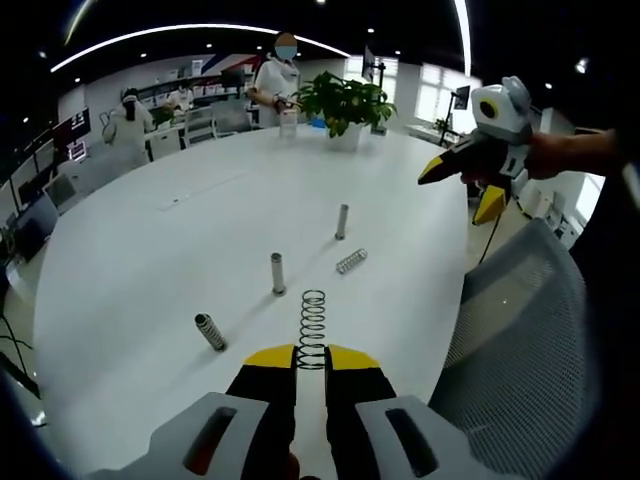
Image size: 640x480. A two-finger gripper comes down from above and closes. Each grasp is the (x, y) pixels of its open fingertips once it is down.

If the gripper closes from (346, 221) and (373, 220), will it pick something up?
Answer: No

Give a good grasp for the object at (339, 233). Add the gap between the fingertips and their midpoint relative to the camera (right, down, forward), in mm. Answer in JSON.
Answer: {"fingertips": [[324, 222], [359, 223]], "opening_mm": 55, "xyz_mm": [43, -41, 324]}

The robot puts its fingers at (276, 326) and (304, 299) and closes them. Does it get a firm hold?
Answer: No

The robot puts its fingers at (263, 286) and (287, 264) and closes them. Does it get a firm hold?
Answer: Yes

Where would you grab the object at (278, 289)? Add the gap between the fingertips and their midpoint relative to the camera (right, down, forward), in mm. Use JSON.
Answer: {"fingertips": [[260, 278], [295, 275]], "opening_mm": 40, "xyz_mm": [-41, 31, 233]}

